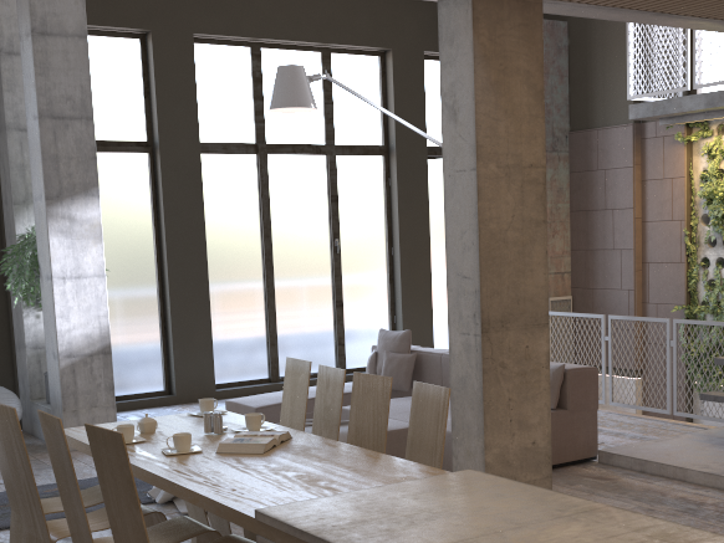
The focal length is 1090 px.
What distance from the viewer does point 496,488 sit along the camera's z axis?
4171 millimetres

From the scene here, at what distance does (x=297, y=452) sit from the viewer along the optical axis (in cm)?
526

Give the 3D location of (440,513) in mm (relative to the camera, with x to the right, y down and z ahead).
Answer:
(282, 869, 3838)

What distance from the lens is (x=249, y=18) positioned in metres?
13.4

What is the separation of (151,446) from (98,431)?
3.90 ft

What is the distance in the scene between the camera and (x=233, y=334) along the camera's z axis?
13518 mm

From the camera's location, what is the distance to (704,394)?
30.1 feet

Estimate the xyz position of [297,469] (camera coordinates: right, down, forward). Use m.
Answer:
(-0.29, 0.89, 4.89)

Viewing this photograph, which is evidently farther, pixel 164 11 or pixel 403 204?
pixel 403 204

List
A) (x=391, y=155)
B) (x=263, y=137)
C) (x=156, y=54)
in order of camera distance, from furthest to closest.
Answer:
(x=391, y=155), (x=263, y=137), (x=156, y=54)

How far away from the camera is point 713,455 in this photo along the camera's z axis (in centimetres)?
829

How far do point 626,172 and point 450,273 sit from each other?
295 inches

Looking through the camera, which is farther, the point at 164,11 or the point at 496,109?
the point at 164,11

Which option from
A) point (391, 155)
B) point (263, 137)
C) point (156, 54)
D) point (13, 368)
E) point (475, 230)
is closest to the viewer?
point (475, 230)

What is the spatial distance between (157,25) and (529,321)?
7.71m

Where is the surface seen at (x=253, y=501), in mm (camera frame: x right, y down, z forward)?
(-435, 918, 4316)

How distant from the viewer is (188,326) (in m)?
13.0

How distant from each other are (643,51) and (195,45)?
17.0 ft

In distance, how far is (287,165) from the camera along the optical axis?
13.9 metres

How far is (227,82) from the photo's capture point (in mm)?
13473

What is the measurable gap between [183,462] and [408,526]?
5.80 feet

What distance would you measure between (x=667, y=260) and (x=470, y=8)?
298 inches

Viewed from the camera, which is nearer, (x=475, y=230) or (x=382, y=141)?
(x=475, y=230)
